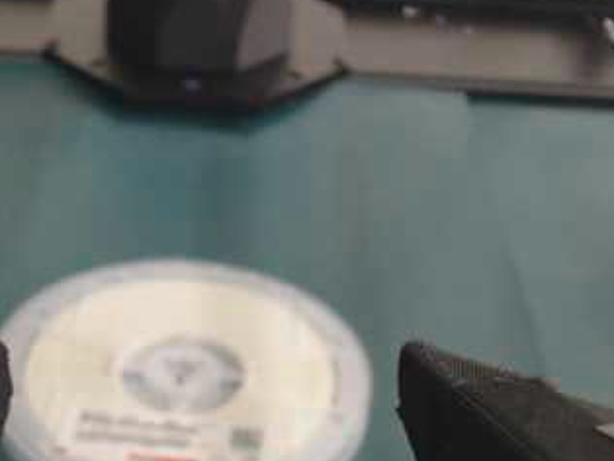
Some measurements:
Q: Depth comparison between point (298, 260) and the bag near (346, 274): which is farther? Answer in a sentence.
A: I can't tell, because I don't see any bag.
Q: Please report the distance between the lens and the reel near (176, 385). Answer in centimetres. Answer in a sentence.
A: The reel near (176, 385) lies at roughly 56.2 cm from the camera.
